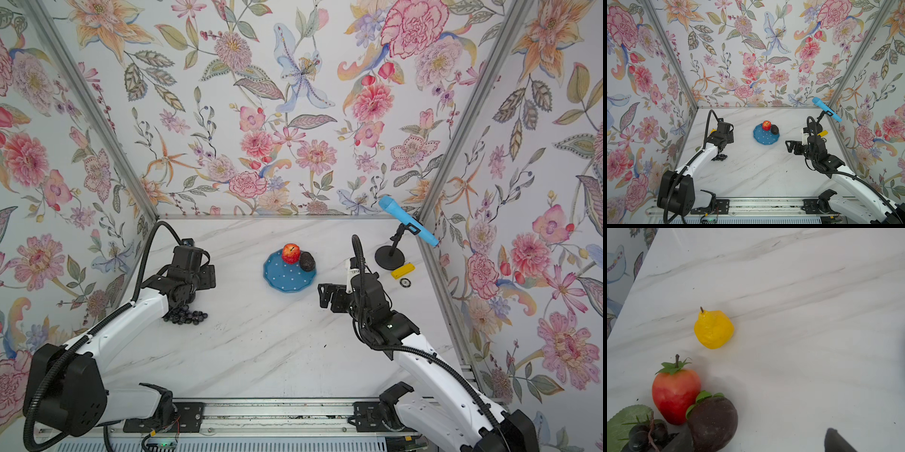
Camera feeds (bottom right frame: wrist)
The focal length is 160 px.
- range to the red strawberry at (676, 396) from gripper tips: 14cm
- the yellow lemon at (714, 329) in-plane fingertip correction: 6cm to the left and 1cm up
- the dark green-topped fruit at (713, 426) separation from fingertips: 10cm
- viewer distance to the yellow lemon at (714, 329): 22cm
